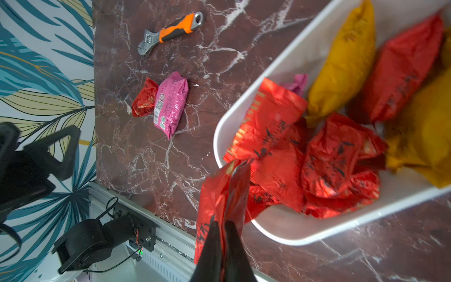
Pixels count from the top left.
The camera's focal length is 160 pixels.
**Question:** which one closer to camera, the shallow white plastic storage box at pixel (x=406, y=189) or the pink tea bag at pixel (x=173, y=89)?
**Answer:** the shallow white plastic storage box

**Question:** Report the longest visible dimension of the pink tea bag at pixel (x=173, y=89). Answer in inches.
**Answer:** 4.7 in

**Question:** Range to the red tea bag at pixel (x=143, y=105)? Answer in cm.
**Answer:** 35.9 cm

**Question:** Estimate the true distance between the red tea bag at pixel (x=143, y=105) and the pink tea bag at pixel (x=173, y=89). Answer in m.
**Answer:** 0.096 m

